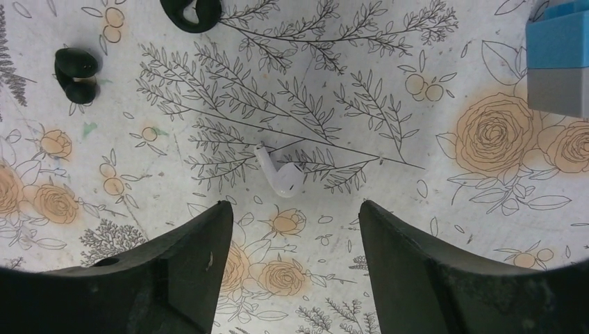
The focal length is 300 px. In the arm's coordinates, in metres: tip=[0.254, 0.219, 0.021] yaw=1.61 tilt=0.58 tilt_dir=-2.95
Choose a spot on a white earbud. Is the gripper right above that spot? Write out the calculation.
White earbud: pixel (287, 177)
Spot straight below the gripper: (299, 193)
Gap right in the picture ≈ -0.005 m
Gap up in the picture ≈ 0.013 m
Picture right, in the arm's axes = (cos(yaw), sin(yaw)) = (cos(1.61), sin(1.61)) = (-0.039, 0.999)
Picture up, in the arm's axes = (-sin(yaw), cos(yaw)) = (-0.999, -0.039)
Move = gap right × picture right + gap up × picture up = -0.005 × (-0.039, 0.999) + 0.013 × (-0.999, -0.039) = (-0.013, -0.006) m
New position = tip + move = (0.254, 0.219) + (-0.013, -0.006) = (0.241, 0.213) m
Length of the move = √((-0.013)² + (-0.006)²) = 0.014 m
Lined up (within 0.02 m)? 0.014 < 0.02, so yes
